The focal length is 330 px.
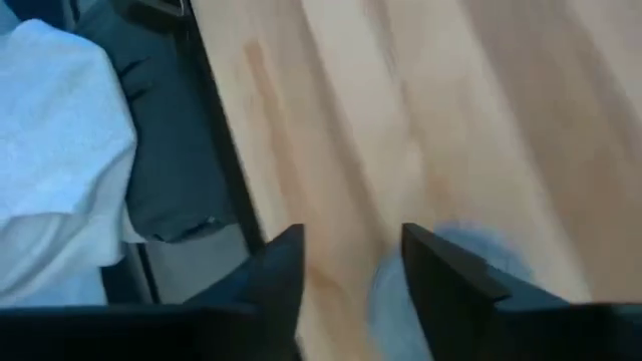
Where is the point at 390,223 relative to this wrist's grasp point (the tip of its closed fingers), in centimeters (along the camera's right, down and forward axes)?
(2.9, 0.8, 9.7)

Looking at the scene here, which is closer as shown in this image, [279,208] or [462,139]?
[462,139]

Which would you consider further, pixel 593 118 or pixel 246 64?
pixel 246 64

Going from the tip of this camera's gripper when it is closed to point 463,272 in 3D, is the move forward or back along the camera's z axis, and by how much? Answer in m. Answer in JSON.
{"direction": "back", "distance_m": 0.038}

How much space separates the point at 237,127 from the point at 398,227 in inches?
5.84

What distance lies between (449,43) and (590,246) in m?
0.13

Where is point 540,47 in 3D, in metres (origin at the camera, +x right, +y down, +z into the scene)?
(0.108, -0.068, 0.164)

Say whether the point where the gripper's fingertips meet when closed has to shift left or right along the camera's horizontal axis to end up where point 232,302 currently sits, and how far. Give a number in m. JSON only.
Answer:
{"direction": "left", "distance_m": 0.028}

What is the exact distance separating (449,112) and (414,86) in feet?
0.09

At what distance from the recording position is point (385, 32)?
0.656 ft

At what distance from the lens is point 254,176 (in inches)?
10.06

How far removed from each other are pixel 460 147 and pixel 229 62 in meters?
0.19

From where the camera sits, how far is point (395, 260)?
0.21 meters

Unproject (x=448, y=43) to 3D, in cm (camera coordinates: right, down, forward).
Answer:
(6.9, -7.8, 18.4)

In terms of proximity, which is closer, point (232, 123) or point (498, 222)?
point (498, 222)

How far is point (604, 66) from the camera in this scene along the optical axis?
153 mm

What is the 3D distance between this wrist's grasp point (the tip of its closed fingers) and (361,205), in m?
0.11

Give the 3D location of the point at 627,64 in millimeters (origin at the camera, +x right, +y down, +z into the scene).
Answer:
(138, -54, 149)

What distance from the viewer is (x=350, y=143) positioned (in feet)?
0.71

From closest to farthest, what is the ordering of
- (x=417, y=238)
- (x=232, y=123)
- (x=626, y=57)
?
(x=417, y=238), (x=626, y=57), (x=232, y=123)

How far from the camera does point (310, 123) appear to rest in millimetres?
229

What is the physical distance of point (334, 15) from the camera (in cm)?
21.5

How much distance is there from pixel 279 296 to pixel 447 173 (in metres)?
0.15

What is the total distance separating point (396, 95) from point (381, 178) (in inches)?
2.06

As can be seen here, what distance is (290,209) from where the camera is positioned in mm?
242

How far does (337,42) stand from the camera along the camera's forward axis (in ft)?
0.71

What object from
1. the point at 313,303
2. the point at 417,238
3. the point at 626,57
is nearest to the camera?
the point at 417,238
